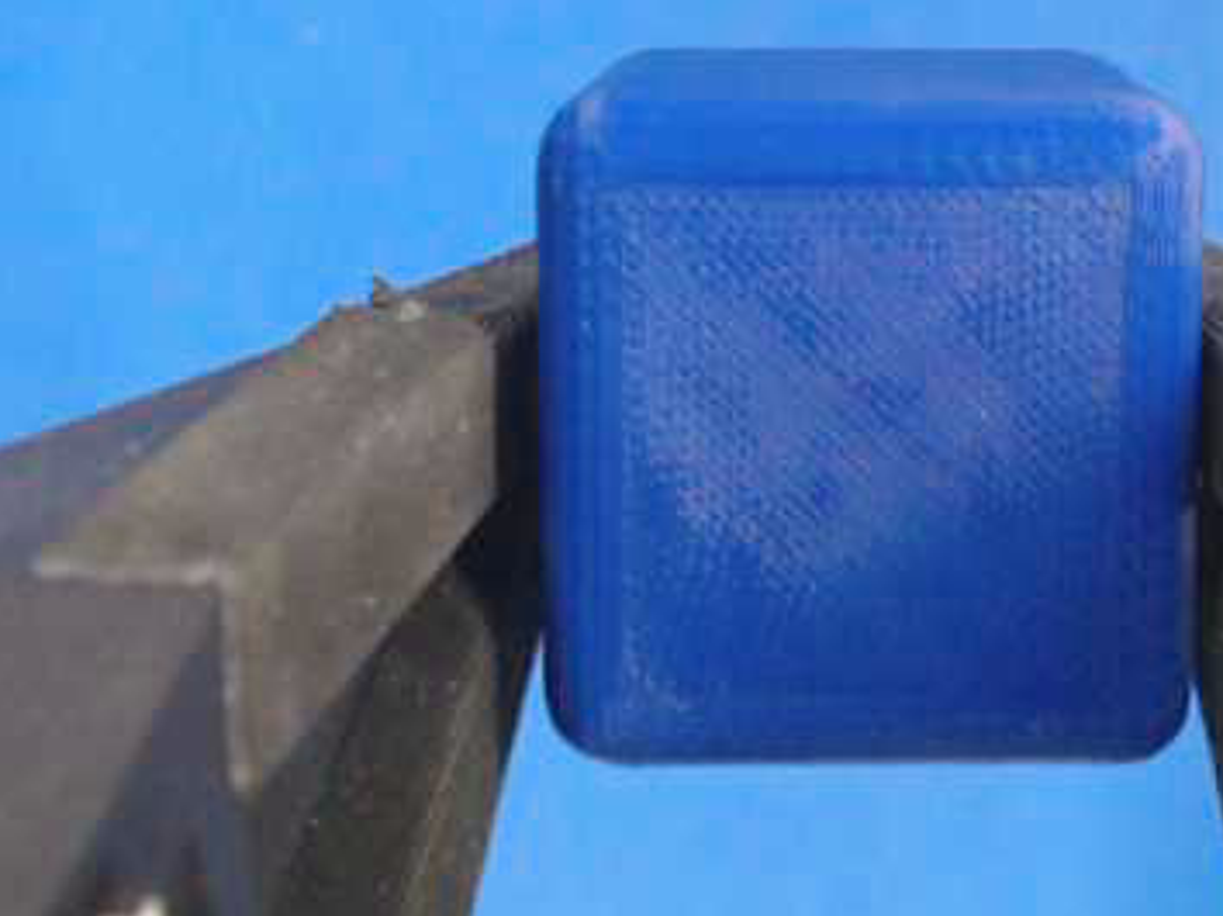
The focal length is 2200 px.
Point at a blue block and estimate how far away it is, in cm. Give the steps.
Pixel: (875, 295)
Endpoints: (544, 406), (1193, 406)
Apparent size = 1193 - 544 = 649 px
Physical size ≈ 3.8 cm
Distance from the camera = focal length · physical size / apparent size = 2200 · 3.8 / 649 = 12.9 cm
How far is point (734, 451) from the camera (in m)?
0.126
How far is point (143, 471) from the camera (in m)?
0.106
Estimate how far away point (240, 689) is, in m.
0.094
